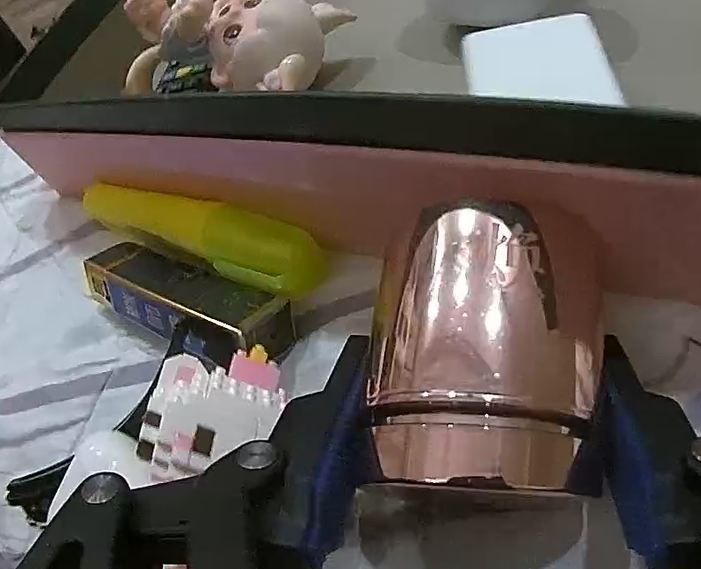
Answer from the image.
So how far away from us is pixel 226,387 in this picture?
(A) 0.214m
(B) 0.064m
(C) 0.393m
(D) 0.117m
(D) 0.117m
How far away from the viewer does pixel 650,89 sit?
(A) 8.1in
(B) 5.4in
(B) 5.4in
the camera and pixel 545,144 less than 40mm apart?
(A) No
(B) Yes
(A) No
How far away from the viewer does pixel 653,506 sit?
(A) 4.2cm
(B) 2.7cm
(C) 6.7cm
(C) 6.7cm
